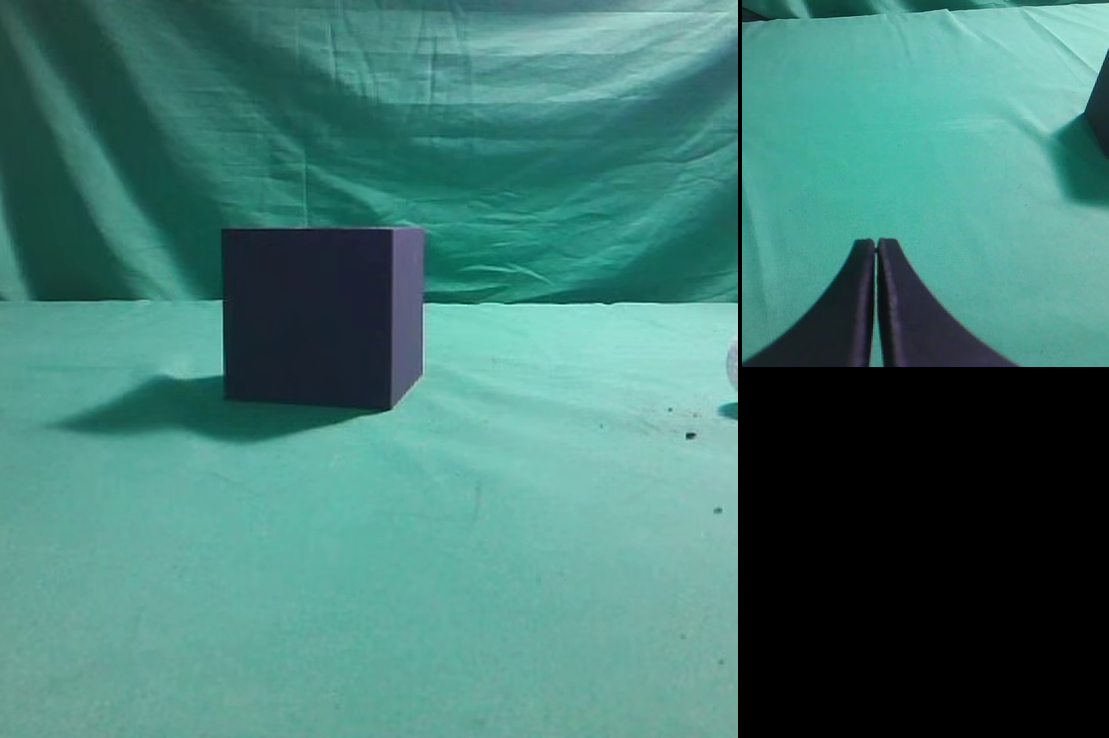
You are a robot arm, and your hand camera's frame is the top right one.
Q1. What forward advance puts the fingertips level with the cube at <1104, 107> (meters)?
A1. 0.250 meters ahead.

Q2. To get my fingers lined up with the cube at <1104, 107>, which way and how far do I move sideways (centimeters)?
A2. Maybe 21.3 centimeters to the right.

